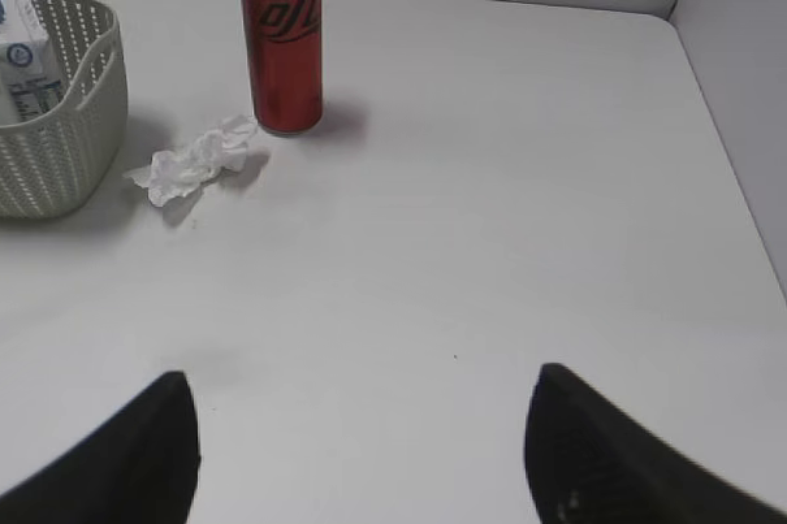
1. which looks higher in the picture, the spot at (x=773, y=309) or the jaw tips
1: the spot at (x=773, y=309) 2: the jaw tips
1
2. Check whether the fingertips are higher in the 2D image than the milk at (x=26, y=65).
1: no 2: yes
1
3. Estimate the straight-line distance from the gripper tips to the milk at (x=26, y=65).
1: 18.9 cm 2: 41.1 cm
2
